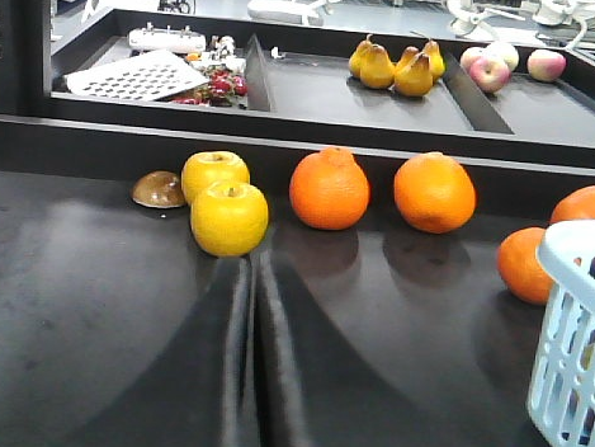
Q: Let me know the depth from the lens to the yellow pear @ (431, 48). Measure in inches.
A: That's 57.1 inches.
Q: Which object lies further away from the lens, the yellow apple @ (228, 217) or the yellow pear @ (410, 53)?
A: Looks like the yellow pear.
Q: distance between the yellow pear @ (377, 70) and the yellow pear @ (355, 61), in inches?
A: ~3.2 inches
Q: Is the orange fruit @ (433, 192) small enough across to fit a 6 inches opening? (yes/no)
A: yes
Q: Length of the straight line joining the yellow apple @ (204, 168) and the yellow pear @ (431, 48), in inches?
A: About 35.2 inches apart.
